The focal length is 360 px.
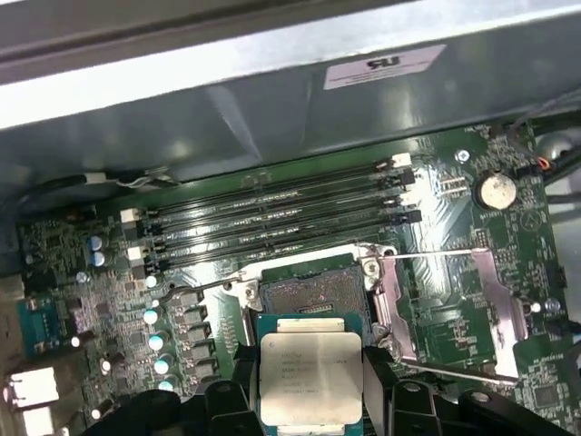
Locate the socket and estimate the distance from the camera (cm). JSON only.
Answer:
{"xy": [313, 291], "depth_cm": 20.5}

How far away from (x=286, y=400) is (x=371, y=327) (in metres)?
0.075

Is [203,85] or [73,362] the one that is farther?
[73,362]

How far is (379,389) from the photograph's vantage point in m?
0.120

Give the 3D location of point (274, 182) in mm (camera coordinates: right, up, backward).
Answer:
(-8, 23, -205)

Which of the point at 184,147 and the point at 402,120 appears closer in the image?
the point at 184,147

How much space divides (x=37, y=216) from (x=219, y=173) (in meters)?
0.111

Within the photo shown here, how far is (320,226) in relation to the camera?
20.6 cm

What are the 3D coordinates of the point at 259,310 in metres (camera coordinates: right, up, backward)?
(-0.017, -0.049, -0.205)

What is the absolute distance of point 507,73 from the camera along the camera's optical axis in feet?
0.398

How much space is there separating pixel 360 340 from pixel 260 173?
10.6cm

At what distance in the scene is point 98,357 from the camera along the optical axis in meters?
0.210

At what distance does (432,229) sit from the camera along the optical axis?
20.7 cm

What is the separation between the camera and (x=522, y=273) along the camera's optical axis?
0.207 metres

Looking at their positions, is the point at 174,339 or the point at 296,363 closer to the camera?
the point at 296,363

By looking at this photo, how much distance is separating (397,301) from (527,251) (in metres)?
0.085

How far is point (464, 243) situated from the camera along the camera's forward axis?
20.7 centimetres

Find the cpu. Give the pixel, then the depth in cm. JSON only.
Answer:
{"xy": [310, 378], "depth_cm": 14.9}

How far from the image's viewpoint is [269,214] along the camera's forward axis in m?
0.206
